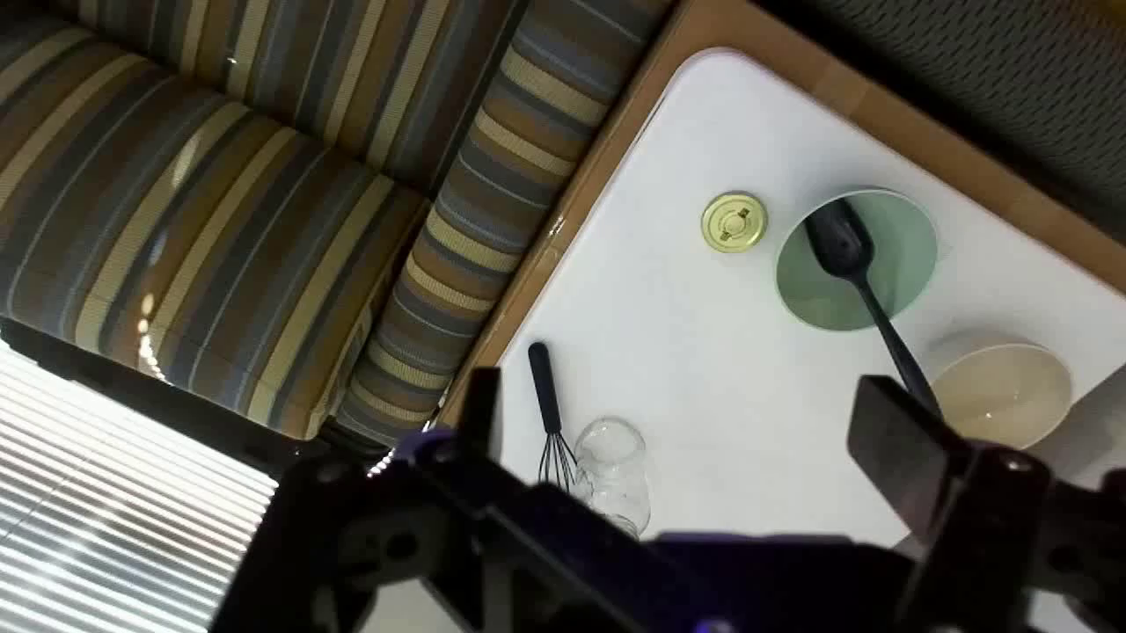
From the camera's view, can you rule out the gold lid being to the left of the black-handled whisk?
yes
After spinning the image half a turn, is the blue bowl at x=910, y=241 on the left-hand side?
yes
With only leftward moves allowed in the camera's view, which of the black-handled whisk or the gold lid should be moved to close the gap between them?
the gold lid
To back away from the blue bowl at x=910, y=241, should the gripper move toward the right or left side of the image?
left
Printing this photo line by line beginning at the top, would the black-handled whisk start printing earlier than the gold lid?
no
